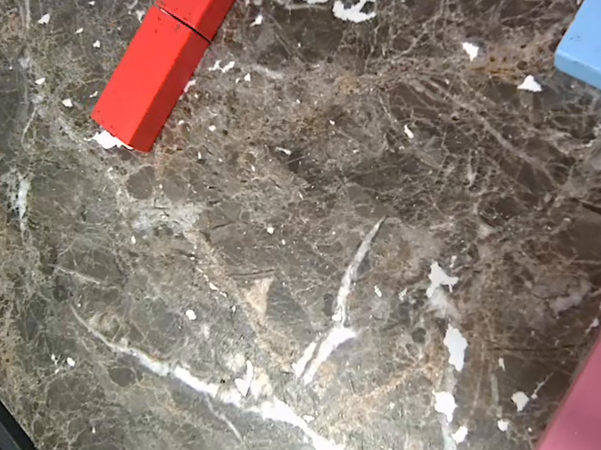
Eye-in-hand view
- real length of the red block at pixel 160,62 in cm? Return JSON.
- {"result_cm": 6.0}
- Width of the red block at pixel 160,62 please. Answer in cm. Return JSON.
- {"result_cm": 3.3}
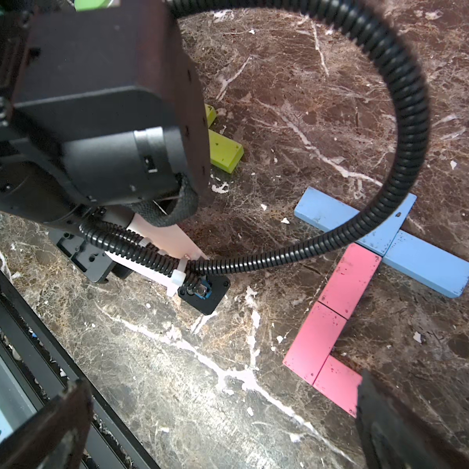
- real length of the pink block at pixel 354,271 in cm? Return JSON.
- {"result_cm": 6.0}
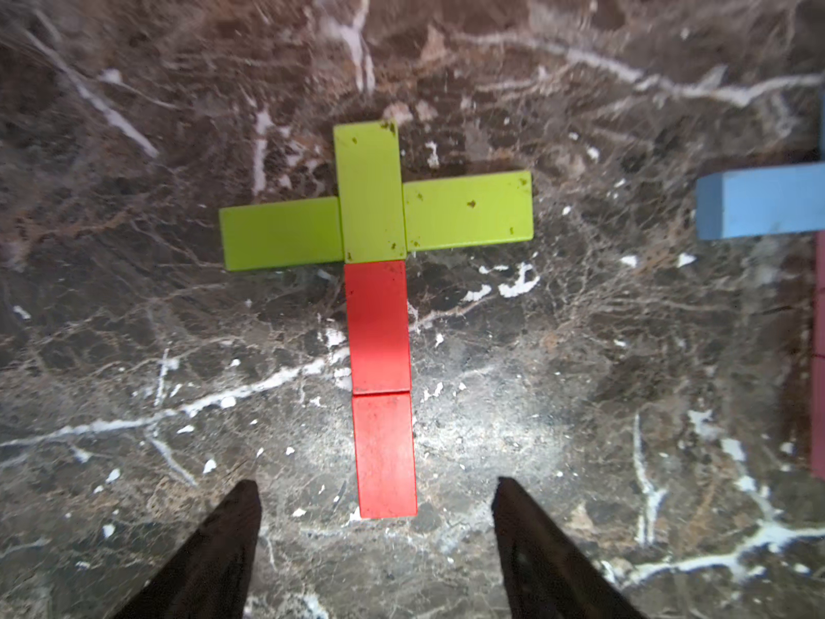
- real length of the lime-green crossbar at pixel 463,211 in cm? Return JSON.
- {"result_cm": 5.9}
